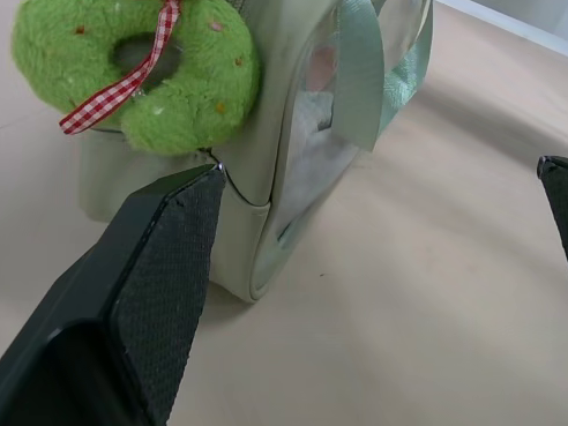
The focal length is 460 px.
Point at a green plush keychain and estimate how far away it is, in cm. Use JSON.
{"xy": [179, 102], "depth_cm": 13.6}
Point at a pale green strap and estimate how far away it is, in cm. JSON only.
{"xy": [370, 98], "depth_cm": 20.1}
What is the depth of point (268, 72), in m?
0.152
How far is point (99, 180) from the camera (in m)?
0.178
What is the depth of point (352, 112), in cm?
20.1
